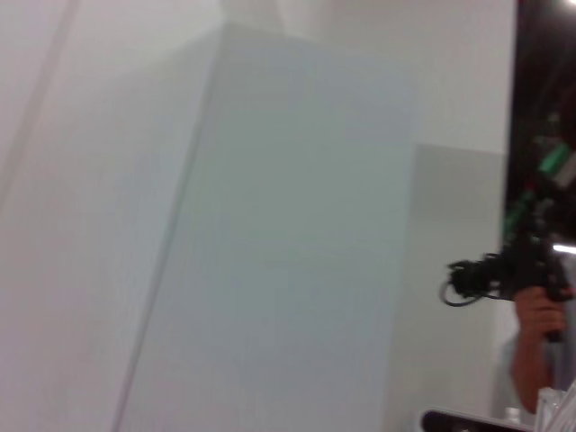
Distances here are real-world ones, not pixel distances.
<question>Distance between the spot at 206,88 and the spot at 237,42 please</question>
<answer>approximately 11.7 centimetres</answer>
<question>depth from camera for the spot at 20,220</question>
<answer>approximately 56.8 centimetres</answer>
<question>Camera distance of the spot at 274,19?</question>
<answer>approximately 143.3 centimetres</answer>
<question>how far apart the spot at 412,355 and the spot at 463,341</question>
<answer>approximately 17.4 centimetres</answer>
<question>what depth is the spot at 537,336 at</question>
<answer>approximately 90.7 centimetres</answer>
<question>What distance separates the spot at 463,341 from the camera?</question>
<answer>approximately 177.9 centimetres</answer>
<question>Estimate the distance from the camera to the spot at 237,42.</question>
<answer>approximately 102.8 centimetres</answer>
